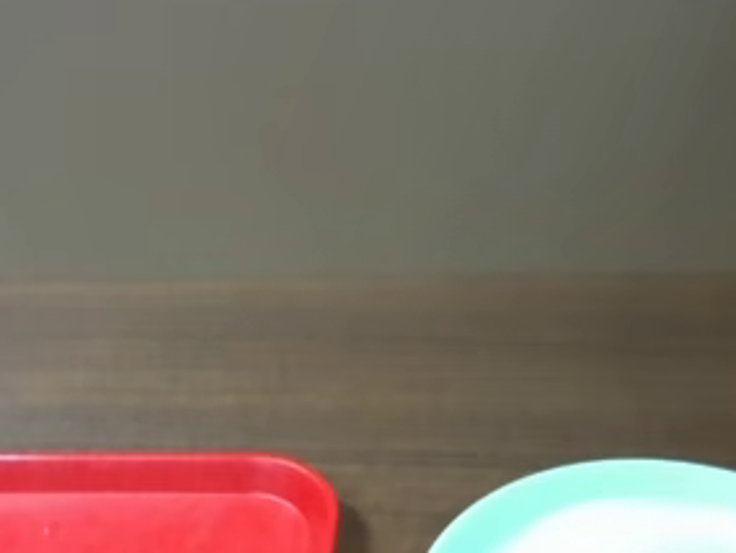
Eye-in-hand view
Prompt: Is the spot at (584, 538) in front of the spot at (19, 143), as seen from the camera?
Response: Yes.

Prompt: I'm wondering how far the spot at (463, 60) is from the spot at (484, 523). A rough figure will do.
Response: Looks like 32 centimeters.

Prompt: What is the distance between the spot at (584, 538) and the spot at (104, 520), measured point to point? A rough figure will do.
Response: It's about 22 centimeters.

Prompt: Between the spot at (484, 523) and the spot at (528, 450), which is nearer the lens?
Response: The closer one is the spot at (484, 523).

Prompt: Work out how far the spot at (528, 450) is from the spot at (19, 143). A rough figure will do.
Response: Best guess: 42 centimeters.

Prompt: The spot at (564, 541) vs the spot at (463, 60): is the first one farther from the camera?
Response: No.

